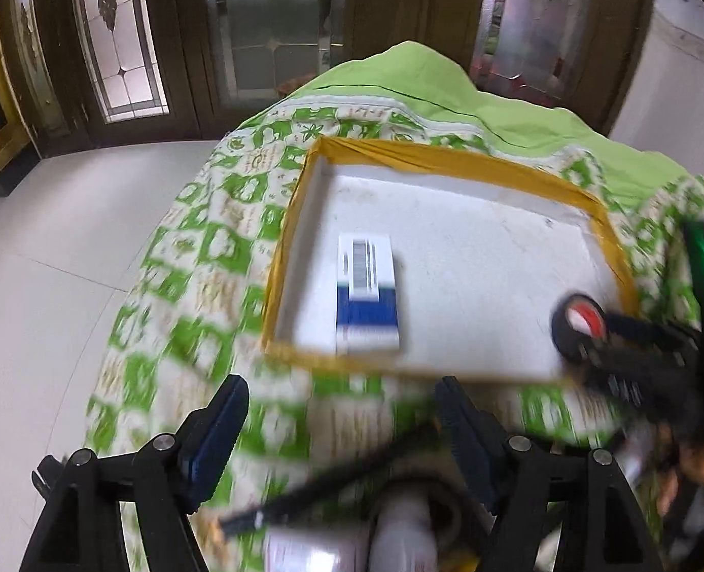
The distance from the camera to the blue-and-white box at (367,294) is 18 cm.
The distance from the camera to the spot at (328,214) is 26 cm.
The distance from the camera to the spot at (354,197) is 27 cm.
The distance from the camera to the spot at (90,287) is 72 cm.
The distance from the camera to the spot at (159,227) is 24 cm.
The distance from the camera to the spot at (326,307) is 21 cm.
